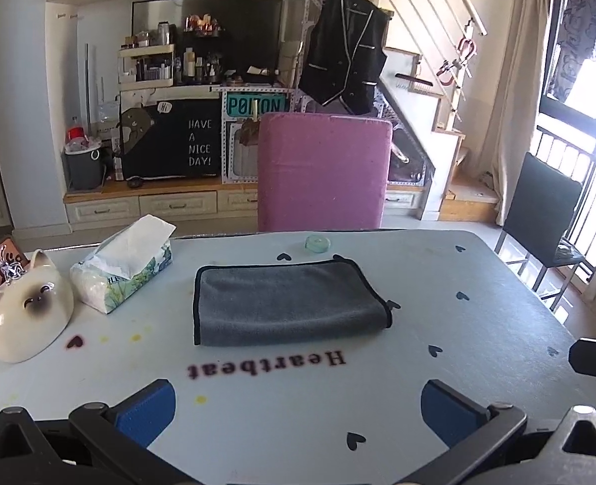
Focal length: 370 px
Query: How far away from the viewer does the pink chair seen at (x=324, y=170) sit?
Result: about 203.7 cm
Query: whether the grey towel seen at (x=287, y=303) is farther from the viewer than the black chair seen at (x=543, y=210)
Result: no
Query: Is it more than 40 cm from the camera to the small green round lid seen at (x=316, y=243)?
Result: yes
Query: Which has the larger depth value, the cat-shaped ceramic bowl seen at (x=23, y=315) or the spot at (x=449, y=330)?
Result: the spot at (x=449, y=330)
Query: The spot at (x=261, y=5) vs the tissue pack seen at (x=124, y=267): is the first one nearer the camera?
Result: no
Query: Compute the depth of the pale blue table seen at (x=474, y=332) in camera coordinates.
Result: about 57.9 cm
